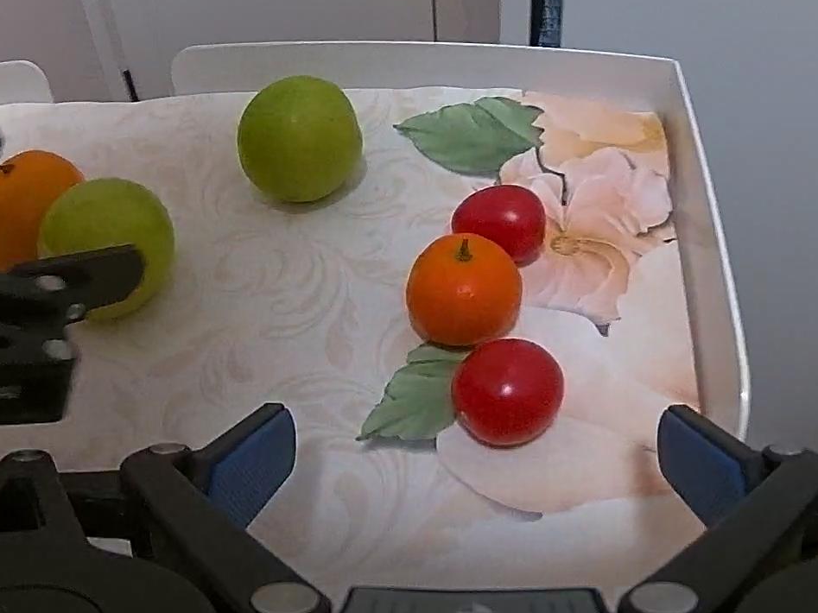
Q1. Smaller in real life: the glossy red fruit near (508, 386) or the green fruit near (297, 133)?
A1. the glossy red fruit

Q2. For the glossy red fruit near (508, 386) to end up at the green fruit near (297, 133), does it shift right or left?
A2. left

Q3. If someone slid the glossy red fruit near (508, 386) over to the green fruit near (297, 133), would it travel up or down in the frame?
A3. up

